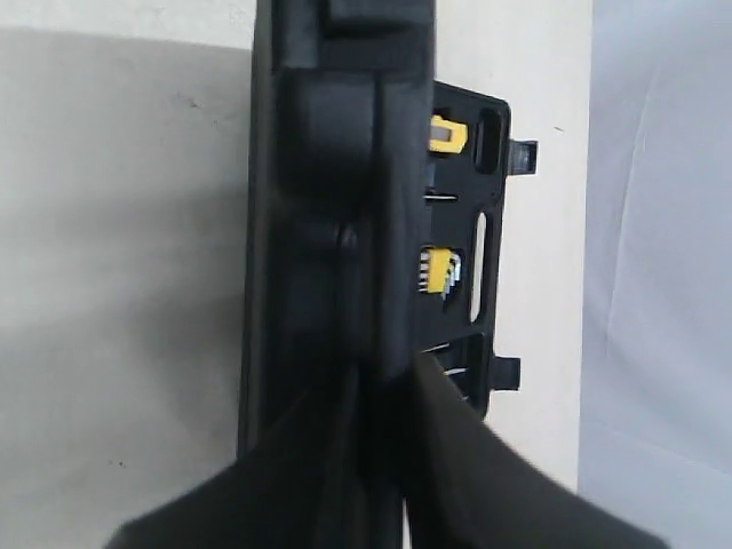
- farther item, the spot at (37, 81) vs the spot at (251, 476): The spot at (37, 81)
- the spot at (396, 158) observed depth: 0.10 m
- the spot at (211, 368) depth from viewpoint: 0.32 m
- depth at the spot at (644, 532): 0.06 m
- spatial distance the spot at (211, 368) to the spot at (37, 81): 0.17 m
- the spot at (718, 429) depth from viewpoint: 0.96 m
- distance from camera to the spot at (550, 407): 0.64 m
